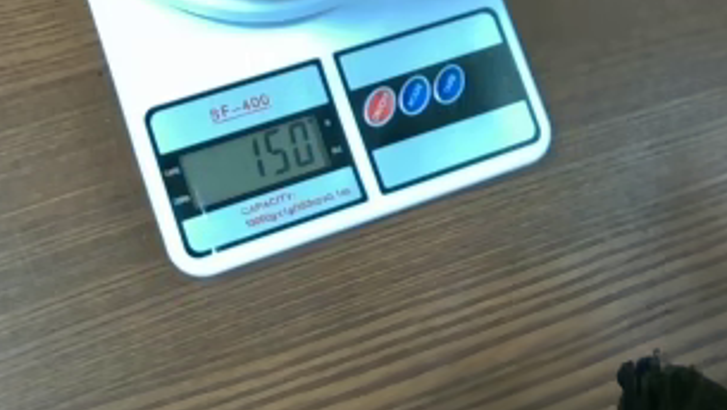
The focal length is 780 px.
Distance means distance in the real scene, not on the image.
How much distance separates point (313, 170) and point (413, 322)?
0.07 meters

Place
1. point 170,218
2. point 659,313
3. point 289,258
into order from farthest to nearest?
1. point 659,313
2. point 289,258
3. point 170,218

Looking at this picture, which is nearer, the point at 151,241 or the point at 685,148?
the point at 151,241

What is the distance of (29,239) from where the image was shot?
10.71 inches

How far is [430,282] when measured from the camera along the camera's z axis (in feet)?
0.98

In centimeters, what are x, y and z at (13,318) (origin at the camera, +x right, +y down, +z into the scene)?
(-12.4, 4.0, 26.6)

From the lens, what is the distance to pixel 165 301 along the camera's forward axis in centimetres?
27.8

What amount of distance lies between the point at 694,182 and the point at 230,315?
0.643 feet

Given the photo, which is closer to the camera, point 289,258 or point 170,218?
point 170,218

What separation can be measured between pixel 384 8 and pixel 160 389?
0.16 meters

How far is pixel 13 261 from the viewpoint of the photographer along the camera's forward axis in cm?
26.9

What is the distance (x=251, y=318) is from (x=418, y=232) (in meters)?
0.07

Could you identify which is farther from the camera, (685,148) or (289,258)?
(685,148)

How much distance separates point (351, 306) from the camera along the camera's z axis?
29.2 centimetres

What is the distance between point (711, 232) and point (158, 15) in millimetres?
235

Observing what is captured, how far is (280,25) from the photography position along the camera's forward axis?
282 millimetres

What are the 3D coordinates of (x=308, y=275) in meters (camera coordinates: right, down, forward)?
(-0.021, 0.026, 0.291)

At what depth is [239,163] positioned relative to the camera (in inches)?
10.78

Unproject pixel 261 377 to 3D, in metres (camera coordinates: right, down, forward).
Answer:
(-0.037, 0.061, 0.281)

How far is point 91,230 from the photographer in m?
0.28

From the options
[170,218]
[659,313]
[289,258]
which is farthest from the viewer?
[659,313]

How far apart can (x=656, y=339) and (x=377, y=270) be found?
4.37 inches

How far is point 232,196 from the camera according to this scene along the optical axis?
10.72 inches
